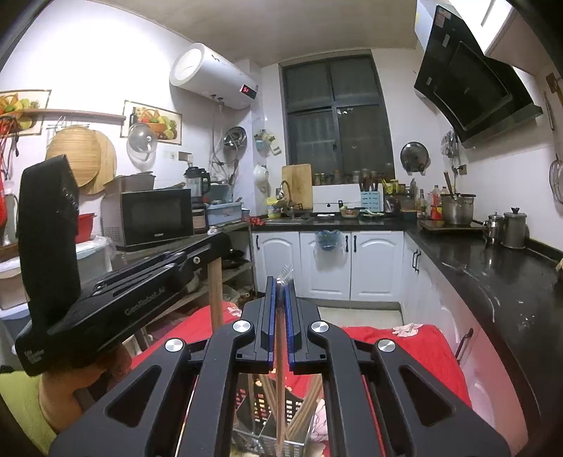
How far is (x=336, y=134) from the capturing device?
2.12 meters

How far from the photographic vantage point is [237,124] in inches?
80.06

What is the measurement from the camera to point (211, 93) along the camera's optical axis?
153.6 cm

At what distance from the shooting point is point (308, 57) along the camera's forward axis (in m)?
1.97

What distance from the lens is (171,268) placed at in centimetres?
10.4

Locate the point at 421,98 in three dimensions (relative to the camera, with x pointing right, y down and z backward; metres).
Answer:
(1.456, -1.361, -1.543)

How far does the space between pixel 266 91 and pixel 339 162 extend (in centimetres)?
123.0

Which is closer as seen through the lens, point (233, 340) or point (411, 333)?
point (233, 340)

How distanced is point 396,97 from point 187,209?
2.19 metres

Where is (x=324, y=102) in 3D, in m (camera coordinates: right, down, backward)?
(0.508, -1.461, -2.106)

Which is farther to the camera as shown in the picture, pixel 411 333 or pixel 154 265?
pixel 411 333

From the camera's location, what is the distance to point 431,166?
1.64m

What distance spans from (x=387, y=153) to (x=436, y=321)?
1.79 metres

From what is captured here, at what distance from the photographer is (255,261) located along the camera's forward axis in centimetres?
191.9

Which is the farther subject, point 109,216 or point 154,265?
point 109,216

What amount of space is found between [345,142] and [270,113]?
0.91 metres

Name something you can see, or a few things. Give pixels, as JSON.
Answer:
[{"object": "wire-mesh metal utensil caddy", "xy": [267, 441]}, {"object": "red floral cloth", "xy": [405, 345]}]

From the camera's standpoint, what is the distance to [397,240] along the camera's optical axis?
1.43m
